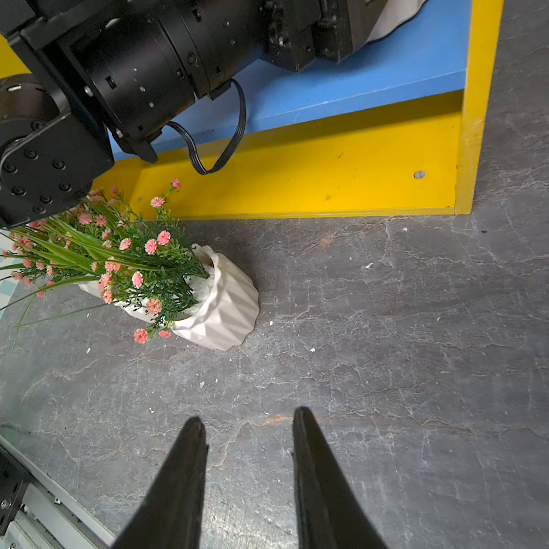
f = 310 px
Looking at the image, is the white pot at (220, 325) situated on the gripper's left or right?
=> left
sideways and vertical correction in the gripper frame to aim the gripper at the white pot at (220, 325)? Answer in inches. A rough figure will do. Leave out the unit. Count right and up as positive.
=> -1, -4
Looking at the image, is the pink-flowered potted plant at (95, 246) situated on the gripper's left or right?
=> left
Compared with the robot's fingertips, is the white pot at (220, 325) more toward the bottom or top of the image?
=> top
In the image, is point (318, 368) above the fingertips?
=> yes
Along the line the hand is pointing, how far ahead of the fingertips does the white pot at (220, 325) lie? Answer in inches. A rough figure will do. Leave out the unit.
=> 7
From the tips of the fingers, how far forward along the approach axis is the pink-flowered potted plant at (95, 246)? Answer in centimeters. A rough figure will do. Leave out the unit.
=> 18
